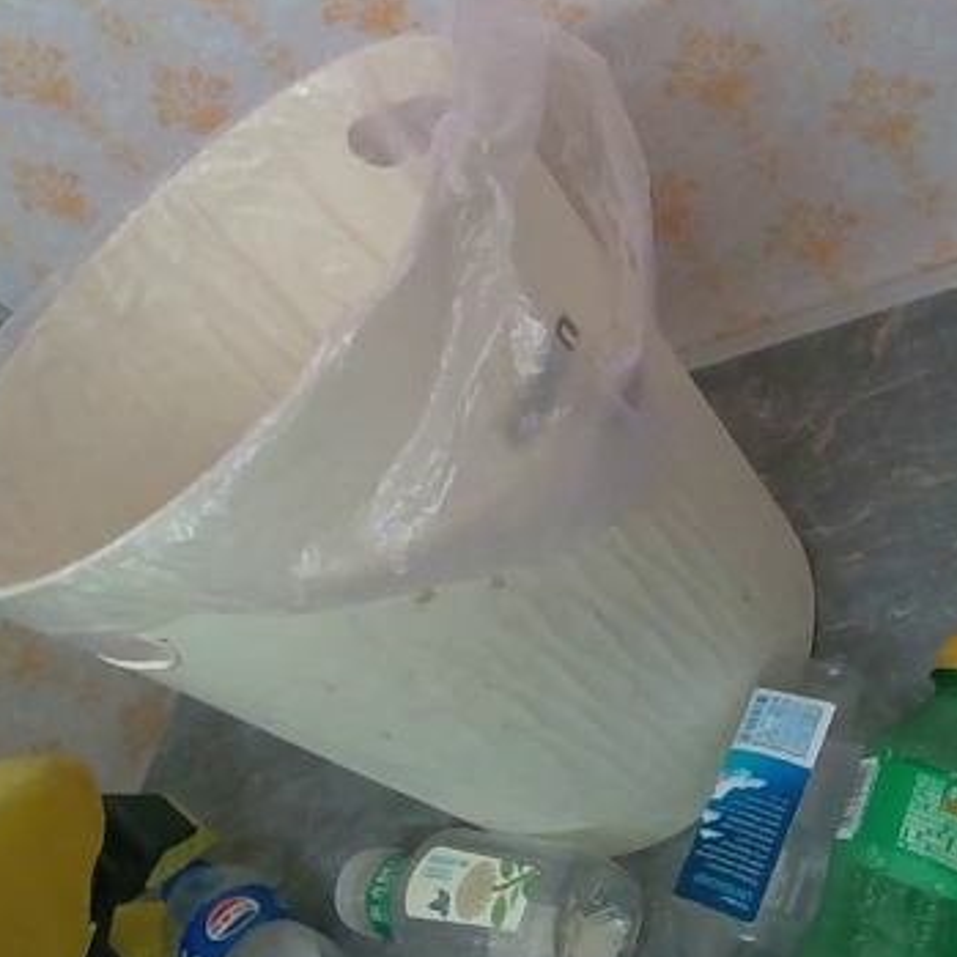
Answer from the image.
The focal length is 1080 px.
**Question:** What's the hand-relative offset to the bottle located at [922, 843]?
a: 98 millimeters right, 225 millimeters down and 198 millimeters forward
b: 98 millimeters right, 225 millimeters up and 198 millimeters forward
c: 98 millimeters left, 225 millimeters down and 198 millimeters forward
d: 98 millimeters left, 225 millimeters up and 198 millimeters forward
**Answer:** a

